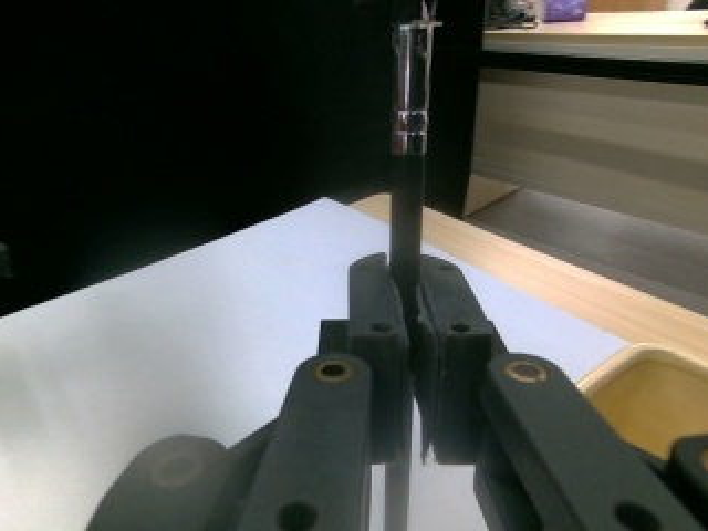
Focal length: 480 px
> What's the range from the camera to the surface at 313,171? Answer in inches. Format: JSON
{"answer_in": 39.2}
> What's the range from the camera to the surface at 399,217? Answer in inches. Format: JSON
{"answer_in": 3.8}
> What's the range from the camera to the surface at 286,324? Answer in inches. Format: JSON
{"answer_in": 16.5}
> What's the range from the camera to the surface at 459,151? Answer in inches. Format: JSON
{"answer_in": 52.5}
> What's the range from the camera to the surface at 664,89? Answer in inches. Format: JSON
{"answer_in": 46.5}
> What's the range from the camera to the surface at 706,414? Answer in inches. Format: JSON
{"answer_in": 7.7}
